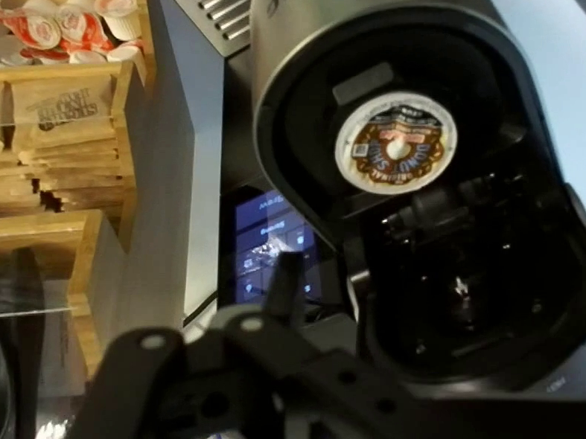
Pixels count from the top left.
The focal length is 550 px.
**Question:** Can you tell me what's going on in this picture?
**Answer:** A single-serve coffee machine stands open with a pod in it, next to a wooden organizer holding creamer cups and brown packets, with dark gripper parts in the foreground.

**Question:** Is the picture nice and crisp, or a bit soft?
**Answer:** A bit soft and blurry

**Question:** Compare the depth of the coffee maker at 485,94 and the spot at 185,105; which is closer to the camera?
**Answer:** The coffee maker at 485,94

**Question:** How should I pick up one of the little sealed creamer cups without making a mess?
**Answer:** Gently, without squeezing or puncturing the lid

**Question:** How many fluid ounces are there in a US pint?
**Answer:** There are 16 US fluid ounces in a US pint.

